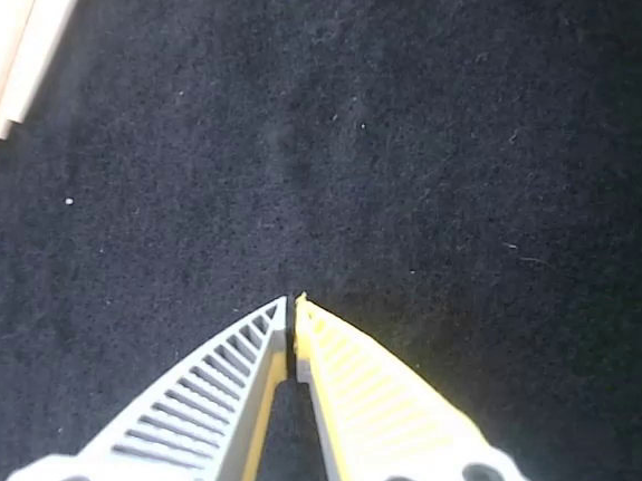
Depth estimate for pixel (601, 161), please.
A) 81 mm
B) 50 mm
C) 133 mm
C
Depth estimate for pixel (236, 410), please.
A) 93 mm
B) 16 mm
C) 29 mm
D) 52 mm
A
Depth estimate for pixel (68, 307), please.
A) 149 mm
B) 274 mm
C) 501 mm
D) 916 mm
A
Depth estimate for pixel (65, 107), please.
A) 47 mm
B) 85 mm
C) 154 mm
C
Depth estimate for pixel (272, 153), please.
A) 144 mm
B) 326 mm
C) 490 mm
D) 217 mm
A
Depth estimate for pixel (524, 39), please.
A) 45 mm
B) 26 mm
C) 79 mm
D) 138 mm
D
Can you tell how far pixel (438, 414) is from the camera?
A) 88 mm
B) 399 mm
C) 187 mm
D) 41 mm
A
Could you tell me how far apart pixel (236, 410) and pixel (438, 414) really are?
A) 71 mm
B) 50 mm
C) 36 mm
D) 25 mm
C
